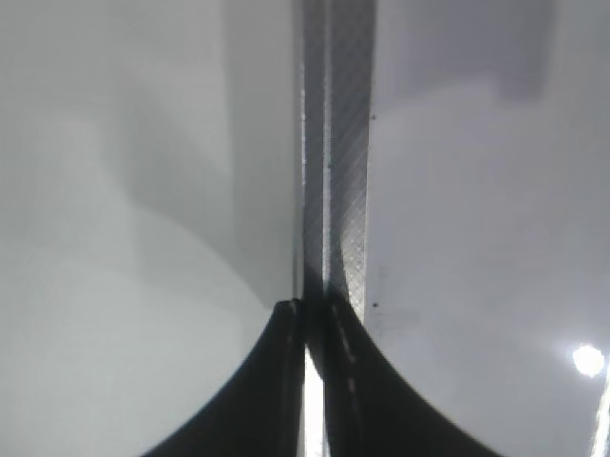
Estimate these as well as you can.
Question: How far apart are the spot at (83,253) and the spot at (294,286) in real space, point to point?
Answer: 5.2 centimeters.

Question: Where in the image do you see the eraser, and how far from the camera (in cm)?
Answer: Not in this picture.

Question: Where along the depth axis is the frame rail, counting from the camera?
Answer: 10.8 centimeters.

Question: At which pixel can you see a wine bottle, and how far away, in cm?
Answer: Wine bottle not visible.

